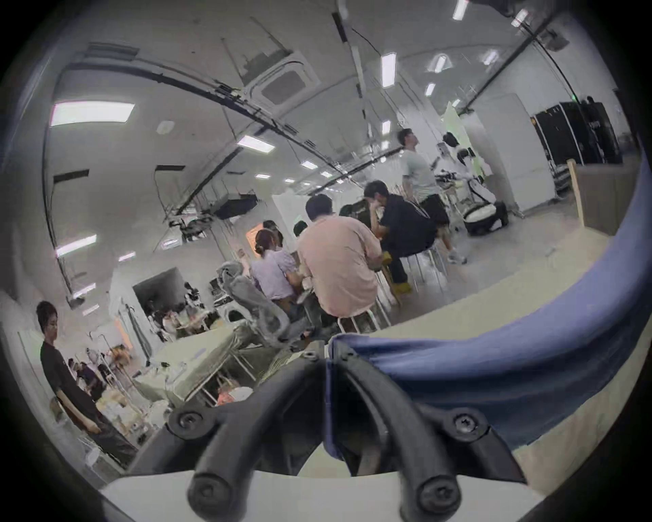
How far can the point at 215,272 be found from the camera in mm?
6459

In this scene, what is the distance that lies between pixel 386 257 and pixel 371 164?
6.822 meters

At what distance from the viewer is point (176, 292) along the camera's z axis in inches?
198.33

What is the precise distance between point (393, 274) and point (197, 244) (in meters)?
7.050

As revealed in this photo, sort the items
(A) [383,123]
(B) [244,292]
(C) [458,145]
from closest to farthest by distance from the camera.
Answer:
(B) [244,292]
(C) [458,145]
(A) [383,123]

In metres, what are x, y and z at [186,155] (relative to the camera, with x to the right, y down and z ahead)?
(-4.168, -3.173, 4.217)

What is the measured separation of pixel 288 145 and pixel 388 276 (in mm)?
6839

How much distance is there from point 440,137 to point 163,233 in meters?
9.322

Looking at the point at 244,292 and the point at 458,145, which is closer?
the point at 244,292

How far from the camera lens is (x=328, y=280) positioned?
1.203 metres

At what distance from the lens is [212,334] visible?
1897 mm

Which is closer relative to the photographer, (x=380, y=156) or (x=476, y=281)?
(x=476, y=281)

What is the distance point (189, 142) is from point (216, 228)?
358.9 centimetres

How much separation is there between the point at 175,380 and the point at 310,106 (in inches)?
286.93

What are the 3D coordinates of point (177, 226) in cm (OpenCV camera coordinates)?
(-517.4, -120.9, 536.0)

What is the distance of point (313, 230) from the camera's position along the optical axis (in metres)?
1.256

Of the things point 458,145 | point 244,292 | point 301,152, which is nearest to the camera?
point 244,292

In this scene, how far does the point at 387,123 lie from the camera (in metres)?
5.519

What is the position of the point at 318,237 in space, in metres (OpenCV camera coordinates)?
(-0.050, -0.157, 1.224)

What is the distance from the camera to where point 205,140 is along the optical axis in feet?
13.558

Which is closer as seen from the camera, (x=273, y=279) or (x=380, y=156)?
(x=273, y=279)

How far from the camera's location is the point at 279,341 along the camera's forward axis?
5.062 feet

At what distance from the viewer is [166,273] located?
4.962m
